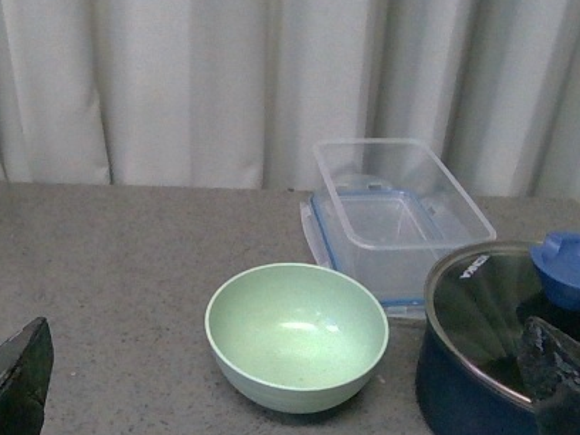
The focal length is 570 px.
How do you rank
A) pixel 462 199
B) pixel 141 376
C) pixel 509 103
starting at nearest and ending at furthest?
pixel 141 376, pixel 462 199, pixel 509 103

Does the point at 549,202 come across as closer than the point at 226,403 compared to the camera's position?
No

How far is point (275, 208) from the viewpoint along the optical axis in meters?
0.68

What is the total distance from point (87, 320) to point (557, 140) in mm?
590

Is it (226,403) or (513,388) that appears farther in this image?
(226,403)

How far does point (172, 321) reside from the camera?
49.5cm

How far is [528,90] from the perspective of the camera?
2.168 ft

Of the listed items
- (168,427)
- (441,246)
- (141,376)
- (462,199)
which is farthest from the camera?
(462,199)

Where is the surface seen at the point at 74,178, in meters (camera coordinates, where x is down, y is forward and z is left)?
(-0.050, 0.696, 0.275)

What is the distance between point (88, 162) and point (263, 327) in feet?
1.14

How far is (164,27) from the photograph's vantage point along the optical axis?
0.59 meters

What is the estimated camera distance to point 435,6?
2.007ft

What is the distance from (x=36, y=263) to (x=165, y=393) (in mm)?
228

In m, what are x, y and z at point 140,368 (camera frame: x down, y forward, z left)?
(0.121, 0.446, 0.120)

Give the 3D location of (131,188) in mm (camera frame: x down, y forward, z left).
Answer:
(-37, 703, 202)

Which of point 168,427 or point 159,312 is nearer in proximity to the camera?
point 168,427

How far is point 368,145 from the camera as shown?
0.68 meters

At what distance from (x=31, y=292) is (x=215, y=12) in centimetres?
34.0

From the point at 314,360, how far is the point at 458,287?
0.412ft

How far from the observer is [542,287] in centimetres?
39.5

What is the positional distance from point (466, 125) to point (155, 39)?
386mm

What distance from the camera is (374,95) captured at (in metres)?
0.68

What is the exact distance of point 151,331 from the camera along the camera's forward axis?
1.584 feet
